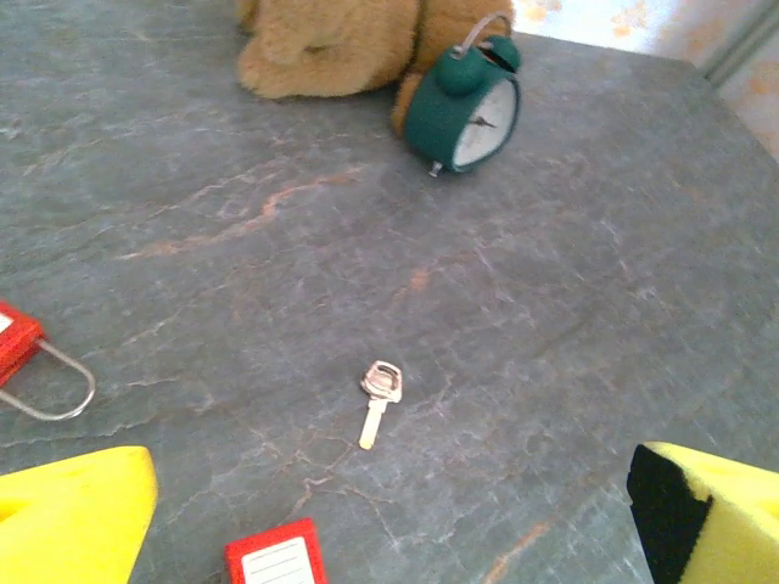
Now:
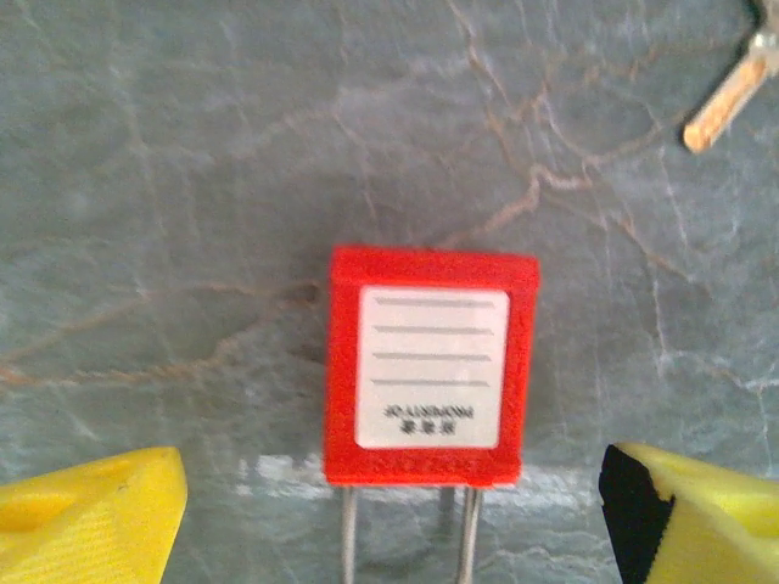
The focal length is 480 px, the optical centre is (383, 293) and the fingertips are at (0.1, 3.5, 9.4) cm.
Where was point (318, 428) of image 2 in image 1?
out of view
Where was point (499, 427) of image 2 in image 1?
out of view
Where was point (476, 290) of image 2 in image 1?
[288, 540]
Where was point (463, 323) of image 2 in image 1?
[287, 556]
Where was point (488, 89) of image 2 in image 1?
[275, 455]
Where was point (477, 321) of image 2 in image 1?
[292, 553]
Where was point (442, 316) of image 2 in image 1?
[277, 557]
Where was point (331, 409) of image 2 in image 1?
out of view
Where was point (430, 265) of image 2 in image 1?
[267, 538]
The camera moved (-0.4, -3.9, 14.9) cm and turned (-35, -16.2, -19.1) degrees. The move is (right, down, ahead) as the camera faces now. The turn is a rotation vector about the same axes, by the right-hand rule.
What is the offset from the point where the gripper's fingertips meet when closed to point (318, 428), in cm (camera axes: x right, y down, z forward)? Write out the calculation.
Match in image 1: out of view, so can't triangulate
Depth ≈ 10.9 cm
Right of the camera = (x - centre x) * depth / focal length = (318 - 383) * 10.9 / 480 = -1.5 cm
Down from the camera = (y - centre y) * depth / focal length = (428 - 293) * 10.9 / 480 = 3.1 cm
Offset = (right, down, depth) - fingertips = (-1.5, 3.1, 10.9) - (0.1, 3.5, 9.4) = (-1.6, -0.4, 1.5) cm
Between the fingers? no
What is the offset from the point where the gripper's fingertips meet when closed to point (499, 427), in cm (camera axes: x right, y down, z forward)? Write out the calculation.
Match in image 1: out of view, so can't triangulate
Depth ≈ 9.1 cm
Right of the camera = (x - centre x) * depth / focal length = (499 - 383) * 9.1 / 480 = 2.2 cm
Down from the camera = (y - centre y) * depth / focal length = (427 - 293) * 9.1 / 480 = 2.5 cm
Offset = (right, down, depth) - fingertips = (2.2, 2.5, 9.1) - (0.1, 3.5, 9.4) = (2.1, -1.0, -0.3) cm
Between the fingers? maybe
